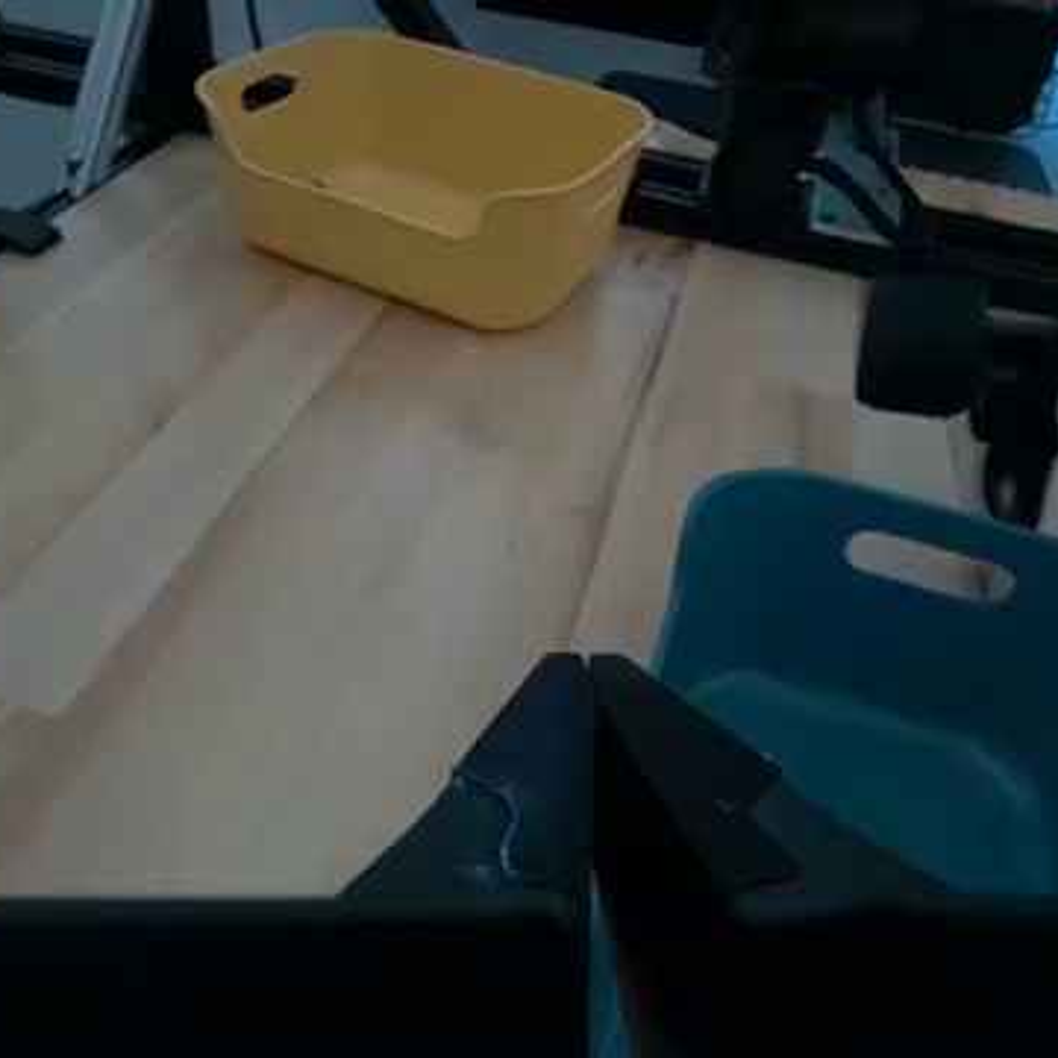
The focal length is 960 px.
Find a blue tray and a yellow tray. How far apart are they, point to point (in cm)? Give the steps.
Blue tray: pixel (1035, 736), depth ≈ 28.8 cm
Yellow tray: pixel (427, 163), depth ≈ 54.4 cm
Difference across the image ≈ 33.9 cm
Depth difference = 54.4 − 28.8 = 25.6 cm
Distance = √(difference across the image² + depth difference²) = √(33.9² + 25.6²) = 42.5 cm
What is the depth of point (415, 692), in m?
0.30
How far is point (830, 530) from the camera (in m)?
0.28
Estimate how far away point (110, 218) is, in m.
0.52
